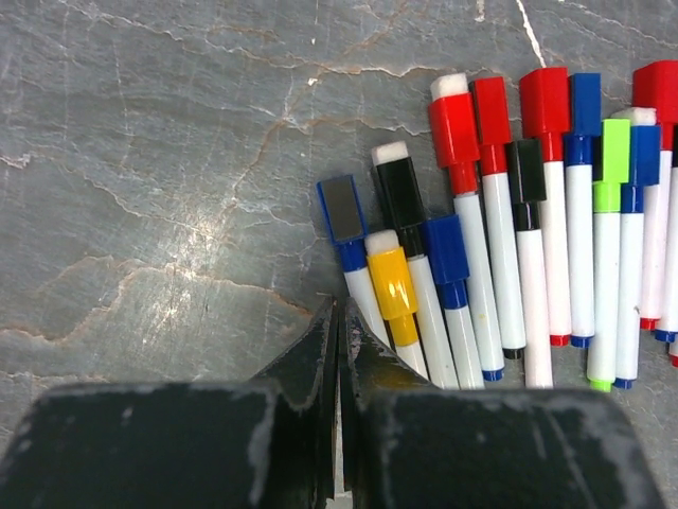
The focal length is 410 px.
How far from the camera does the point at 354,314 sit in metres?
0.123

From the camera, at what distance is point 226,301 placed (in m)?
0.149

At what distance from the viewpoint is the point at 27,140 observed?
0.136 m

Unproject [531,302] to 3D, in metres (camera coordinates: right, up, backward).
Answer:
(0.071, -0.019, -0.156)

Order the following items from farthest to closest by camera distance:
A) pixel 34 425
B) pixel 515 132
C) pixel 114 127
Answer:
1. pixel 515 132
2. pixel 114 127
3. pixel 34 425

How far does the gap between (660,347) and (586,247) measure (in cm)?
6.3

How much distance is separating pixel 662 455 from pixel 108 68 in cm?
26.9

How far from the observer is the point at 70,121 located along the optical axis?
0.452 feet

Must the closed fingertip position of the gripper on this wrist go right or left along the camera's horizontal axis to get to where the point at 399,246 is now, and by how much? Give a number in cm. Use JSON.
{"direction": "right", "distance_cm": 2.2}

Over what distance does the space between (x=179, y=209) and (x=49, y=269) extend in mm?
48

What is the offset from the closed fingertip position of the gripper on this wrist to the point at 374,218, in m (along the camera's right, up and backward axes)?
(0.013, 0.032, -0.005)

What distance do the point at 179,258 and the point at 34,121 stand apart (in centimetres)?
6.5

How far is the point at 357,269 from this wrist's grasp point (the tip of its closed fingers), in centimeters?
1.5

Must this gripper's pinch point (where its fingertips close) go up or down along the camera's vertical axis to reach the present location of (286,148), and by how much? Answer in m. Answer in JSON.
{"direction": "up", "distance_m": 0.057}

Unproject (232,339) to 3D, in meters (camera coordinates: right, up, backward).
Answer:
(-0.041, -0.031, -0.150)

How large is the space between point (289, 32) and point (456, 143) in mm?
71

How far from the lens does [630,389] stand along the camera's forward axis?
0.175 m

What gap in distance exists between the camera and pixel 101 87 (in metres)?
0.139

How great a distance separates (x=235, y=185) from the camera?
14.7 centimetres

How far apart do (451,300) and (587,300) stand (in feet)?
0.184

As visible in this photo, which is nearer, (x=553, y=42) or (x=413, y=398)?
(x=413, y=398)

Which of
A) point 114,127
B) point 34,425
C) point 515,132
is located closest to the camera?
point 34,425

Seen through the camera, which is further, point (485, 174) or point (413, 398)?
point (485, 174)

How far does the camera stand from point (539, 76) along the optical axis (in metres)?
0.149

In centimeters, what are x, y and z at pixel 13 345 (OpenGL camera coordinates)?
(-11.3, -3.1, -13.9)

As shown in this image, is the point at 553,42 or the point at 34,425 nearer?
the point at 34,425

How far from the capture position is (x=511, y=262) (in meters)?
0.154
